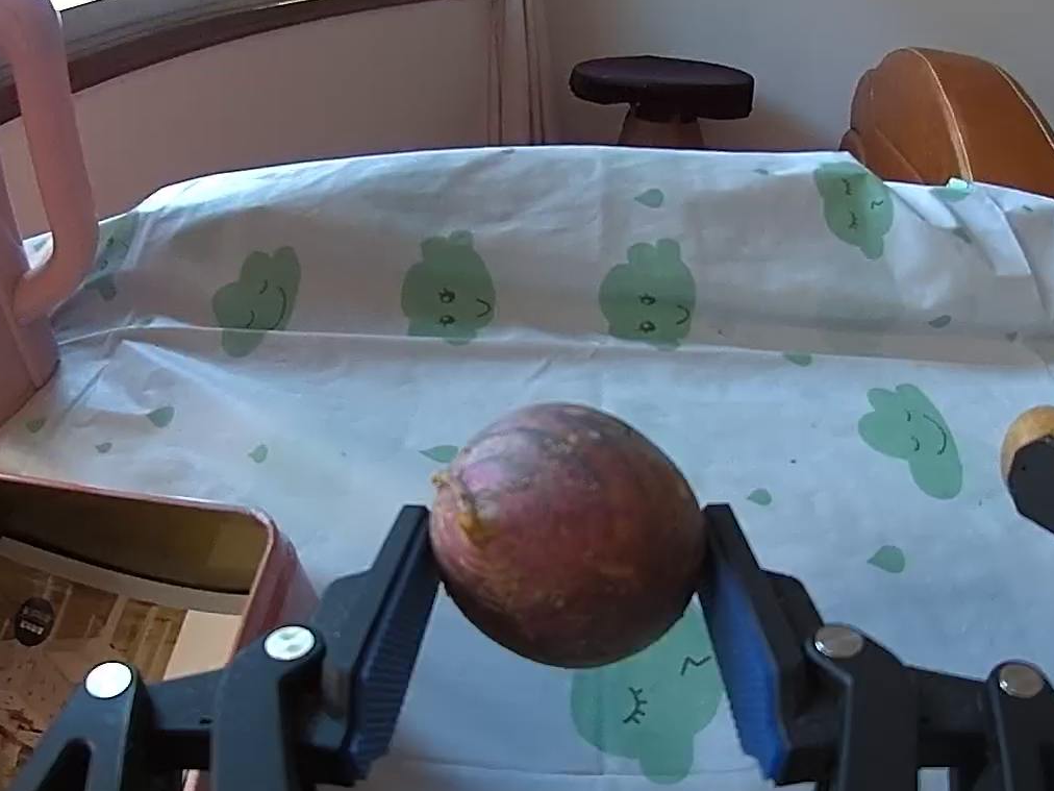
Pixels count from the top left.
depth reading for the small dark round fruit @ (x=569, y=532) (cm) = 9.3
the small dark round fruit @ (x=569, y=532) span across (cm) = 4.6
